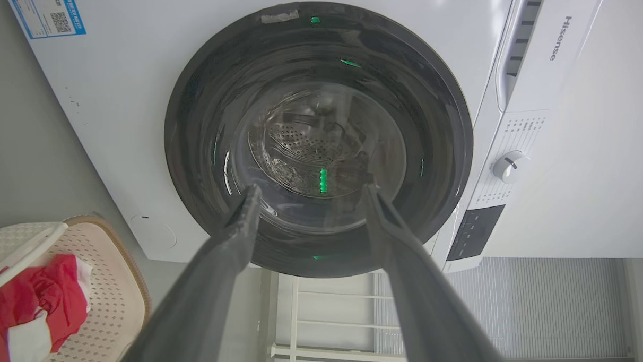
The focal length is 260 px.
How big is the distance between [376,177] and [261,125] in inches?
9.22

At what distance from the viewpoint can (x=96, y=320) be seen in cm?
49.7

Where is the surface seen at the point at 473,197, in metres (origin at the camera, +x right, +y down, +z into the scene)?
(0.307, 0.034, 0.524)

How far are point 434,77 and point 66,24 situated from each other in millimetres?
566

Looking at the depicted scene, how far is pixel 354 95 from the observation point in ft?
1.355

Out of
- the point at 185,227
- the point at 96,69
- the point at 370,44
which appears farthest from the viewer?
the point at 185,227

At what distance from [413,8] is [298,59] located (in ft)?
0.528

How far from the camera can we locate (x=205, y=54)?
0.356 m

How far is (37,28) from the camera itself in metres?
0.381

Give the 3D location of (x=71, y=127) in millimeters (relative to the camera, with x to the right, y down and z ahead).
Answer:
(-495, -107, 487)

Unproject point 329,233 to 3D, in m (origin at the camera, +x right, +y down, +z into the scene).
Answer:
(0.017, 0.110, 0.544)

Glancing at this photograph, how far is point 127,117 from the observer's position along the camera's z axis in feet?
1.487

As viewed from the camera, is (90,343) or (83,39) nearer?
(83,39)

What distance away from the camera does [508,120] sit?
428 mm

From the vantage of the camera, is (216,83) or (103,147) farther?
(103,147)

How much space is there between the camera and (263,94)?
0.398 meters

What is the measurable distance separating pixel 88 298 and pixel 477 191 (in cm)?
79.4

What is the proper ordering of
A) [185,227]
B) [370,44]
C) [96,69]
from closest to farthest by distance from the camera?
[370,44]
[96,69]
[185,227]

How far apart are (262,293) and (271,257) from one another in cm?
106.8

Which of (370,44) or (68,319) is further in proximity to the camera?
(68,319)

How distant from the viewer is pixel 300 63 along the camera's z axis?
357 millimetres

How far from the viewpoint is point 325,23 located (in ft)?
1.064

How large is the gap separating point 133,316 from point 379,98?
0.619 m
